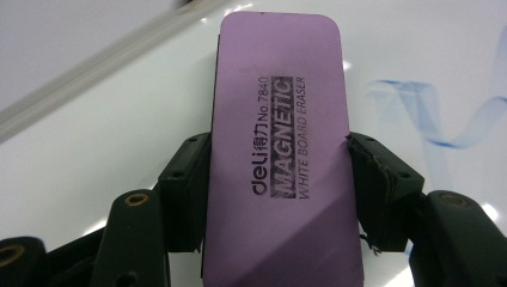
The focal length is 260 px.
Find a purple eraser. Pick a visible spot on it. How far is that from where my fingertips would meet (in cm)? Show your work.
Where the fingertips would meet: pixel (277, 158), depth ≈ 11.2 cm
Purple eraser: pixel (282, 232), depth ≈ 7.6 cm
Ahead = object depth − fingertip depth = 7.6 − 11.2 = -3.6 cm
Right of the fingertips ≈ -0.2 cm
Down from the fingertips ≈ 2.0 cm
Distance = √(ahead² + right² + down²) = √((-3.6)² + (-0.2)² + 2.0²) = 4.1 cm
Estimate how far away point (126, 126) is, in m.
0.13
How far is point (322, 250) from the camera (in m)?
0.08
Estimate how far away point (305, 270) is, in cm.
7.5
